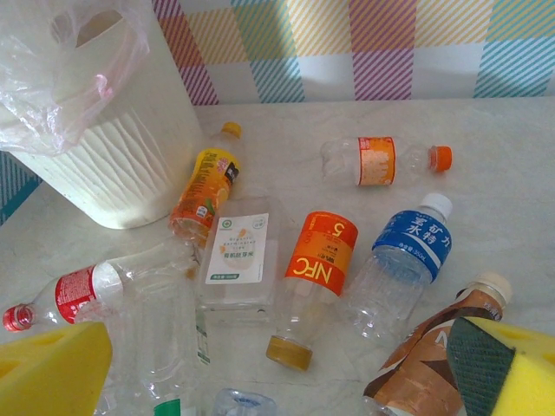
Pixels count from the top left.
After the wrist spins the camera 180 degrees about its viewing axis, where does the brown bottle located at (425, 372) appear, right or left? left
To approach the brown bottle located at (425, 372) from its side facing away from the gripper, should you come in from the right or left, in the camera's view? right
Viewing this photo on a small screen that starts at the top and scrolls down, which of the bottles located at (316, 260) or the brown bottle located at (425, 372) comes into view last? the brown bottle
